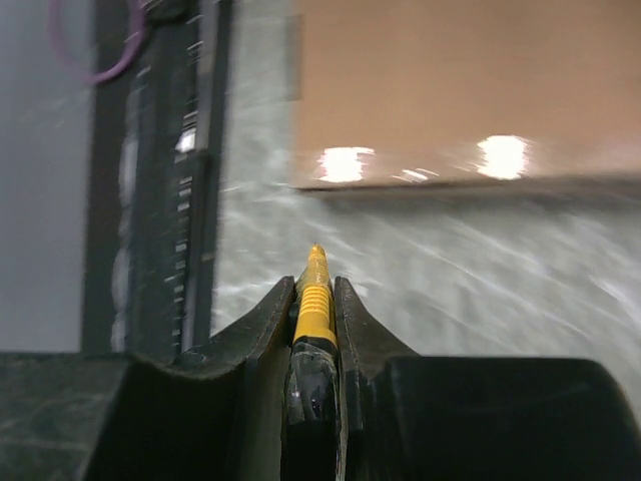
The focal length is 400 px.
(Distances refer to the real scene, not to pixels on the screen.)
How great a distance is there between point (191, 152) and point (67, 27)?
0.674 feet

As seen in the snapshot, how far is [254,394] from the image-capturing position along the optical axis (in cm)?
6.4

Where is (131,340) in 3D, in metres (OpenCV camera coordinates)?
(-0.192, 0.099, 0.382)

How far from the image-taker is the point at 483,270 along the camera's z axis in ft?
0.962

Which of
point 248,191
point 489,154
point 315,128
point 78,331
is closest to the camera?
point 489,154

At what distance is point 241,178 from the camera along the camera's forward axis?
353 mm

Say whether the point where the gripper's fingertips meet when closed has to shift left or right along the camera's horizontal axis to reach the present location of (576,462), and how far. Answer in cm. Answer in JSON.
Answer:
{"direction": "right", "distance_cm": 2.4}

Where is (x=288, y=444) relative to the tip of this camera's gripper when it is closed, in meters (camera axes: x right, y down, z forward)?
(-0.003, 0.028, -0.061)

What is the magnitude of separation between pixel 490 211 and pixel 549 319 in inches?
3.43

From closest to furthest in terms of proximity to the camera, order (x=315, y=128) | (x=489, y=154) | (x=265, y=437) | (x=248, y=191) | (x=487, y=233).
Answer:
(x=265, y=437), (x=489, y=154), (x=315, y=128), (x=487, y=233), (x=248, y=191)

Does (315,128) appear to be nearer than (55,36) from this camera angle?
Yes

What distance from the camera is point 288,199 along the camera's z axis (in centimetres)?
33.9

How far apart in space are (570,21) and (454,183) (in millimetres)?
111

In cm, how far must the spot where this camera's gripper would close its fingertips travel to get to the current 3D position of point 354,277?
17.5

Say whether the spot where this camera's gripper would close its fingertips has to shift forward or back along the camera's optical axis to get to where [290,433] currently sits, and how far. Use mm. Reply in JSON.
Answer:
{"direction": "back", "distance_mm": 62}

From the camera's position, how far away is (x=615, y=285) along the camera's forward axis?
0.268m

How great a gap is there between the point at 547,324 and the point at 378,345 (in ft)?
0.817

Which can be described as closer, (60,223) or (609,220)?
(609,220)

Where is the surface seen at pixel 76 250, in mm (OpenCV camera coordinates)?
(-259, 12, 402)

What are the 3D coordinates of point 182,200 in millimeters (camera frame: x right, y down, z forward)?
(-136, -35, 369)

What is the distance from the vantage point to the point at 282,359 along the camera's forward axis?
98 mm

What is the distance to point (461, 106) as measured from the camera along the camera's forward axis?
238 millimetres

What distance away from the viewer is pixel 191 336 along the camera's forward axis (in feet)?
1.204

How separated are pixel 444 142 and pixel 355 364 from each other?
0.651 feet

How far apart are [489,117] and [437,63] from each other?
47 millimetres

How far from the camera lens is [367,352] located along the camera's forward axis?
7.9cm
